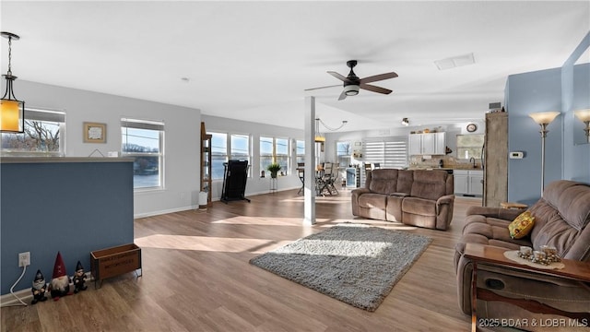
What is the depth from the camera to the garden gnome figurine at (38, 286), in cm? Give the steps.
Edges: (38, 269), (36, 303)
Real size parallel to the image plane ≈ 28.3 cm
Size in pixels = sqrt((38 - 36)^2 + (303 - 269)^2) = 34 px
Focal length ≈ 270 px
Depth = focal length * real size / size in pixels = 270 * 28.3 / 34 = 224.7 cm
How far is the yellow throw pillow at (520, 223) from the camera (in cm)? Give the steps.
Edges: (510, 236), (534, 216)
Real size parallel to the image plane ≈ 30.4 cm
Size in pixels = sqrt((534 - 510)^2 + (236 - 216)^2) = 31 px
Depth = focal length * real size / size in pixels = 270 * 30.4 / 31 = 264.8 cm
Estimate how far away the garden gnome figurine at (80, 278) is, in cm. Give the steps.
Edges: (79, 260), (79, 291)
Real size parallel to the image plane ≈ 28.5 cm
Size in pixels = 291 - 260 = 31 px
Depth = focal length * real size / size in pixels = 270 * 28.5 / 31 = 248.2 cm
